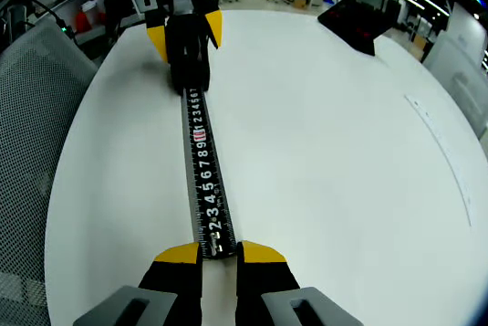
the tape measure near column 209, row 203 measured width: 2.7 cm
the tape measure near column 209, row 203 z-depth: 13.5 cm
